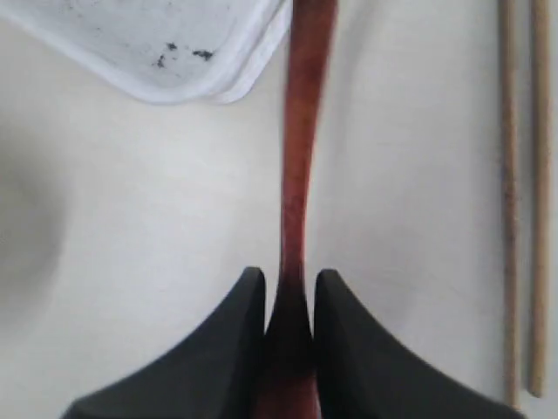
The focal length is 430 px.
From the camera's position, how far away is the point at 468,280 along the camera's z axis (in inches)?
7.91

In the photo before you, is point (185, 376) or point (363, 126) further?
point (363, 126)

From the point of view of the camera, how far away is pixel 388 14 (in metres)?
0.191

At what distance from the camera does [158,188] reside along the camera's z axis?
20.6 cm

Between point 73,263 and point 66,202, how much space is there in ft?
0.099

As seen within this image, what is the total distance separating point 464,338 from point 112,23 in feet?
0.717

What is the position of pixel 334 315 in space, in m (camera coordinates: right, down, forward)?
(0.012, 0.025, 0.089)

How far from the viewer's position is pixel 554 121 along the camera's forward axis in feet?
0.630

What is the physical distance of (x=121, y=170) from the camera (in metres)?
0.206

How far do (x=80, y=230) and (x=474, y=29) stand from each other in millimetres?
204

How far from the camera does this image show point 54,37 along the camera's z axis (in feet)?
0.658

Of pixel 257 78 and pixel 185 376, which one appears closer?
pixel 185 376

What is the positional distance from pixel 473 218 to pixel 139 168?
158 millimetres

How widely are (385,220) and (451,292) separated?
0.149 ft

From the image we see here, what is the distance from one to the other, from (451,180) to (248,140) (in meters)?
0.095

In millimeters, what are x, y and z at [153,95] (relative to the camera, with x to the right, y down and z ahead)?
(-58, -45, 201)

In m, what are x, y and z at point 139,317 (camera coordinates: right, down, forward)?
(-0.068, 0.061, 0.212)

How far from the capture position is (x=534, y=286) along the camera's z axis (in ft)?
0.653

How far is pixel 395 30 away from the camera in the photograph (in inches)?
7.53

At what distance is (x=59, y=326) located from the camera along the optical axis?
0.215 metres

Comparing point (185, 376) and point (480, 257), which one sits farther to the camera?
point (480, 257)
